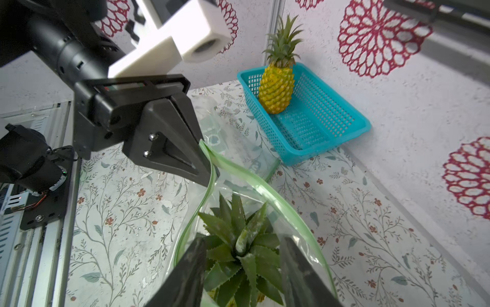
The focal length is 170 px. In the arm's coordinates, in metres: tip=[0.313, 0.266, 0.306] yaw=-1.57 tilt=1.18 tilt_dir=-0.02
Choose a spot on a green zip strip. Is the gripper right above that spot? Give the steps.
Green zip strip: pixel (218, 160)
Where the gripper would land: (237, 271)
Gap right in the image ≈ -0.022 m
Gap up in the image ≈ 0.071 m
Image right, in the arm's axes = (cos(yaw), sin(yaw)) = (cos(-1.57), sin(-1.57)) = (0.001, -1.000)
Image up, in the arm's axes = (-sin(yaw), cos(yaw)) = (1.000, 0.001)
Move = gap right × image right + gap up × image up = -0.022 × (0.001, -1.000) + 0.071 × (1.000, 0.001) = (0.071, 0.022) m
New position = tip + move = (0.313, 0.266) + (0.071, 0.022) = (0.384, 0.288) m
Length of the move = √(0.071² + 0.022²) = 0.074 m
Lined up (within 0.02 m)? 0.074 ≥ 0.02, so no
